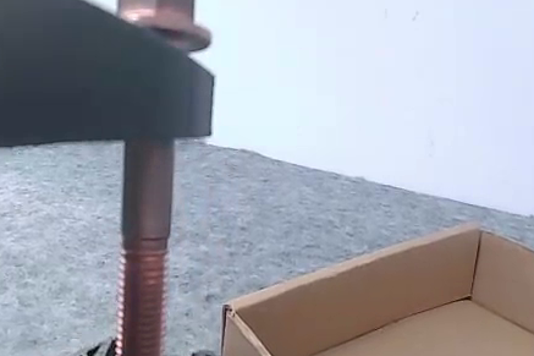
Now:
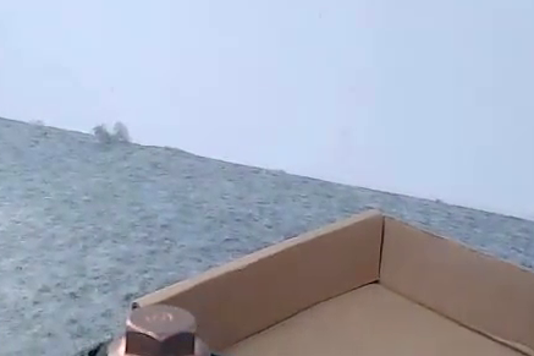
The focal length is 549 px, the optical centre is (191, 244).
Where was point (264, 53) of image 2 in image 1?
[351, 57]
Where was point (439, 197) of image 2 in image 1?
[533, 213]
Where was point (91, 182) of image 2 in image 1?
hidden
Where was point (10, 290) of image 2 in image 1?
[93, 284]
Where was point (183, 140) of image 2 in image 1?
[260, 142]
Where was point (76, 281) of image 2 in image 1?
hidden
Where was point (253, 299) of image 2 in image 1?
[340, 308]
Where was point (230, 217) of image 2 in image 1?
[309, 222]
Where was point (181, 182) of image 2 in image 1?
[258, 185]
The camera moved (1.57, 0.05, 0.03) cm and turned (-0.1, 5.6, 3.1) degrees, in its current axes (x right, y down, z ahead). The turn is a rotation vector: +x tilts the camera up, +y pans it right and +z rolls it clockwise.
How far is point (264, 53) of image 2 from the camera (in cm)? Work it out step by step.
Match in image 1: (351, 57)
Lens distortion: small
Corrected for the turn = (351, 57) rotated by (0.1, -5.6, -3.1) degrees = (284, 53)
Parallax in x = 284 − 264 = 20 px
Pixels from centre = 284 − 191 = 93 px
Depth = (focal length × move right − pixels from centre × move ahead) ÷ parallax = (549 × 1.57 − 93 × 0.03) ÷ 20 = (861.93 − 2.79) ÷ 20 = 859.14 ÷ 20 = 43.0 cm
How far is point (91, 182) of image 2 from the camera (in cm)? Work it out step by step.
Match in image 1: hidden, so can't triangulate
Depth by eye ≈ 43.3 cm
